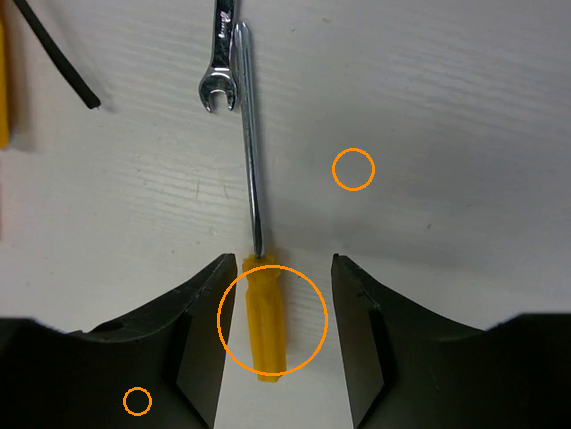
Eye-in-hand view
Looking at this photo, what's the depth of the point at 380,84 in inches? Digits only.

5.1

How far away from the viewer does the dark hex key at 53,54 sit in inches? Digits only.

5.4

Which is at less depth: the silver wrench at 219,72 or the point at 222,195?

silver wrench at 219,72

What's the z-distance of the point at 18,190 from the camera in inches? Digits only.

6.8

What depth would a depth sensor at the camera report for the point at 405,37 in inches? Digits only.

4.8

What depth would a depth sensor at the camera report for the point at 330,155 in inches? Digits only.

5.7

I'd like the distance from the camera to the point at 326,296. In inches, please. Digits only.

6.8

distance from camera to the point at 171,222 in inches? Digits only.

6.6

